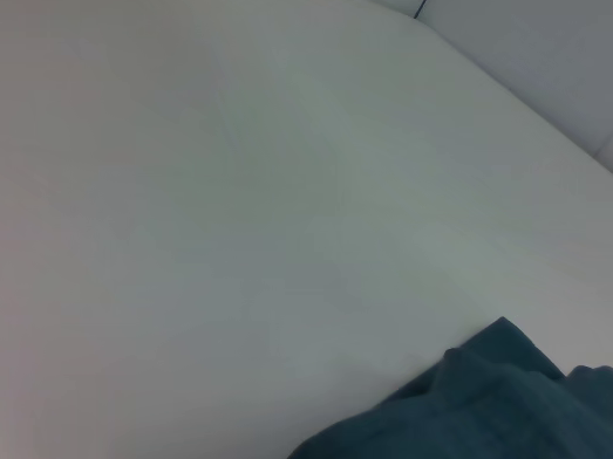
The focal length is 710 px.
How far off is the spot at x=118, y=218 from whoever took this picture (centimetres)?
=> About 31.2 centimetres.
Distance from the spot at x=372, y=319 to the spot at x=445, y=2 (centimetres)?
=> About 89.5 centimetres.
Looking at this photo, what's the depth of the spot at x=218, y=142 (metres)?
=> About 0.427 metres.
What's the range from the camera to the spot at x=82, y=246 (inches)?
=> About 11.2 inches.
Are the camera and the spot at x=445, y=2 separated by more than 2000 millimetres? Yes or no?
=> No.
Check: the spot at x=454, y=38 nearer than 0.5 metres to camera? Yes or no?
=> No.
